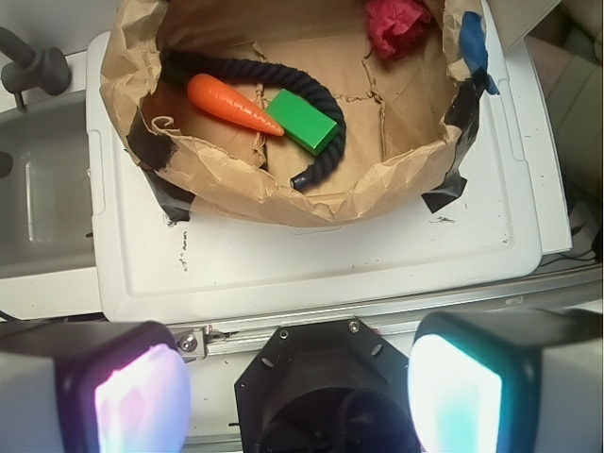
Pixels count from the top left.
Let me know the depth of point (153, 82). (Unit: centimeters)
18.4 cm, roughly.

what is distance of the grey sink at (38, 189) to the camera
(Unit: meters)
The depth is 0.295 m.

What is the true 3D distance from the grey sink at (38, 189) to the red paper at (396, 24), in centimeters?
I'd say 36.4 cm.

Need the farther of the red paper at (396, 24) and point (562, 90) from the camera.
That's point (562, 90).

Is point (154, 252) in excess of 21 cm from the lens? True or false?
True

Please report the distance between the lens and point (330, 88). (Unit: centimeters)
That's 28.4 cm.

